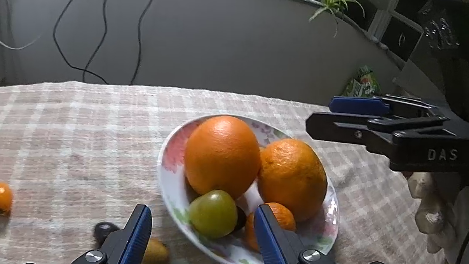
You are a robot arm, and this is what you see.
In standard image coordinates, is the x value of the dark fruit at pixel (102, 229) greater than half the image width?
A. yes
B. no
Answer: B
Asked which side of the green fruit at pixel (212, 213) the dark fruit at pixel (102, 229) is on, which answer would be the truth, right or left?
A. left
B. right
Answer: A
